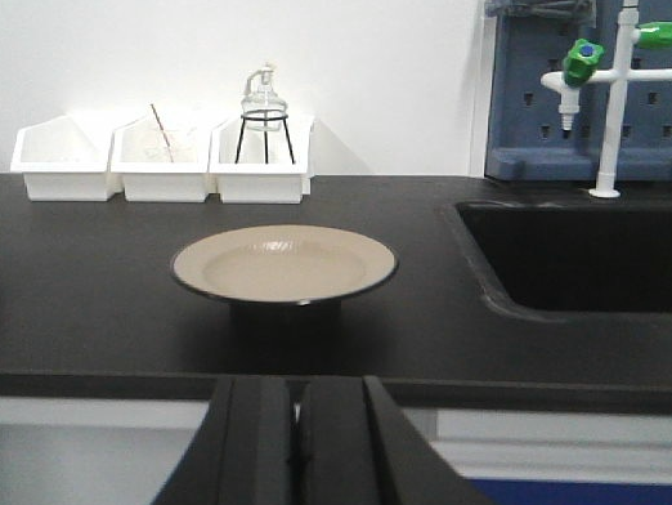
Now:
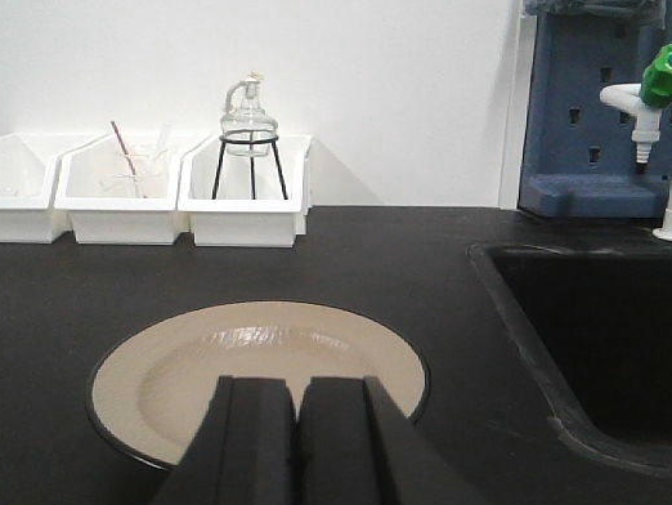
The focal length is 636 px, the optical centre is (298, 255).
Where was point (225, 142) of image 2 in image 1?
[245, 119]
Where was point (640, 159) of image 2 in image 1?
[565, 126]
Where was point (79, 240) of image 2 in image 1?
[128, 198]
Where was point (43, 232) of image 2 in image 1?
[100, 192]
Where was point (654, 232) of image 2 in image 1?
[590, 191]
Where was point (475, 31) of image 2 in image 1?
[448, 30]
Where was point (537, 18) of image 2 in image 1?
[497, 19]
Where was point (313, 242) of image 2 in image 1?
[316, 201]
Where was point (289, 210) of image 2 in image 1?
[297, 172]
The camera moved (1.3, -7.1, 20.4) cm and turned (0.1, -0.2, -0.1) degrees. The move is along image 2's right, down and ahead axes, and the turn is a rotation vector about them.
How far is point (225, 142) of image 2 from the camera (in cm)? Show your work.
In image 1: (245, 119)
Lens distortion: small
With the camera's turn undone = (245, 119) rotated by (-0.1, 0.2, 0.1) degrees = (247, 120)
Shift in x = 247 - 225 = 22 px
Pixels from centre = 247 - 298 = -51 px
Depth = (focal length * move right - pixels from centre * move ahead) / shift = (636 * 1.3 - (-51) * 20.4) / 22 = (826.8 - (-1040.4)) / 22 = 1867.2 / 22 = 84.9 cm
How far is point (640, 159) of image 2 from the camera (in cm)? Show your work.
In image 1: (565, 126)
Lens distortion: small
With the camera's turn undone = (565, 126) rotated by (-0.1, 0.2, 0.1) degrees = (568, 127)
Shift in x = 568 - 640 = -72 px
Pixels from centre = 568 - 298 = 270 px
Depth = (focal length * move right - pixels from centre * move ahead) / shift = (636 * 1.3 - 270 * 20.4) / (-72) = (826.8 - 5508) / (-72) = -4681.2 / (-72) = 65.0 cm
